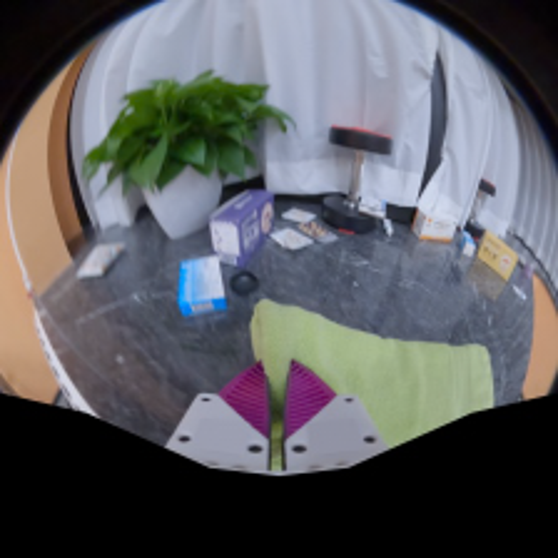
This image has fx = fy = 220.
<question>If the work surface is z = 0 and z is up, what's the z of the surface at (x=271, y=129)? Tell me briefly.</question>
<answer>Its height is 23.9 centimeters.</answer>
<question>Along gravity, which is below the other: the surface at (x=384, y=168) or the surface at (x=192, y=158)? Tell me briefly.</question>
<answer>It's the surface at (x=384, y=168).</answer>
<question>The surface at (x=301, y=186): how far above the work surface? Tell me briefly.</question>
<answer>Its height is 6.8 centimeters.</answer>
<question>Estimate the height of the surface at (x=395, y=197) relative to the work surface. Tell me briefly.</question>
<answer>Its height is 8.7 centimeters.</answer>
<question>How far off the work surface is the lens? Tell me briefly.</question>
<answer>It's 25.3 centimeters up.</answer>
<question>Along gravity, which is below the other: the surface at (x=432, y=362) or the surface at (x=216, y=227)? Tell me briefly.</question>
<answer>It's the surface at (x=432, y=362).</answer>
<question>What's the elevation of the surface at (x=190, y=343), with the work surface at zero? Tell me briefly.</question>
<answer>It's 0.0 centimeters up.</answer>
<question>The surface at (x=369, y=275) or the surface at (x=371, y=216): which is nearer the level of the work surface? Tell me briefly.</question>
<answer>It's the surface at (x=369, y=275).</answer>
